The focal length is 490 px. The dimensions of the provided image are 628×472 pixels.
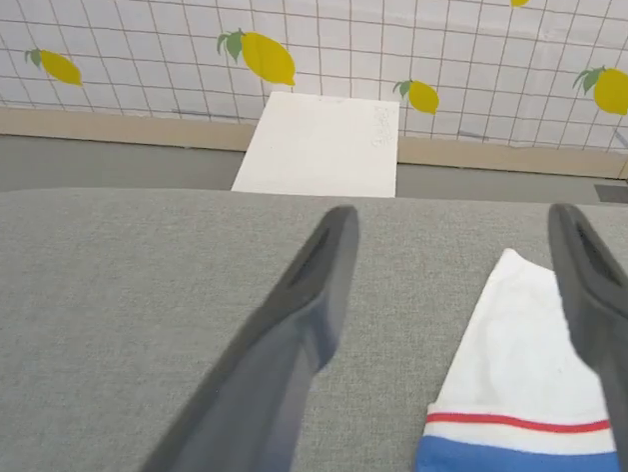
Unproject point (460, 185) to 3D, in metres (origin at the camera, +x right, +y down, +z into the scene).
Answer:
(0.276, -0.096, 0.897)

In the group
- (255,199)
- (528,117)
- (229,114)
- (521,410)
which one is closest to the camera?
(521,410)

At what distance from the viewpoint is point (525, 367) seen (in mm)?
262

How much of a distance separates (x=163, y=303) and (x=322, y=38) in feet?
1.892

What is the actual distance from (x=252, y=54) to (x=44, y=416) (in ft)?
2.150

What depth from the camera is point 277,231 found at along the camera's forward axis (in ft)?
1.175

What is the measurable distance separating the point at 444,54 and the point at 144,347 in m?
0.645

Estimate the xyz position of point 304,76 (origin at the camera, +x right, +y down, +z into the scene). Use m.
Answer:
(-0.018, -0.269, 0.826)

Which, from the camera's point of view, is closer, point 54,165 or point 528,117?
point 528,117

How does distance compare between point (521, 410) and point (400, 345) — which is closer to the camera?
point (521, 410)

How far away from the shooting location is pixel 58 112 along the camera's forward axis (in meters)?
0.963

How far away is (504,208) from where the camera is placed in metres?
0.367

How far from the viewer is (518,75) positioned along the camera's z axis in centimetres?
75.0

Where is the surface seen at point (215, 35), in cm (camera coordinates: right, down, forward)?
(-15.4, -31.7, 79.4)

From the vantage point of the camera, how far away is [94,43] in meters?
0.844

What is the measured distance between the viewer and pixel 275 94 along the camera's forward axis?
0.858 meters

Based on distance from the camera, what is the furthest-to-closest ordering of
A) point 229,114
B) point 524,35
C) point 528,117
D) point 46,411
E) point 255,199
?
1. point 229,114
2. point 528,117
3. point 524,35
4. point 255,199
5. point 46,411

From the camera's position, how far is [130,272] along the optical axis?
1.117ft

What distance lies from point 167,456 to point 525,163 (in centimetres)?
93.3

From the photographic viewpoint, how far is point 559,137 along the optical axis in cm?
82.6

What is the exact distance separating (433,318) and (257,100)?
0.673 m

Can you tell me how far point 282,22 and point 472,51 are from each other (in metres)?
0.305
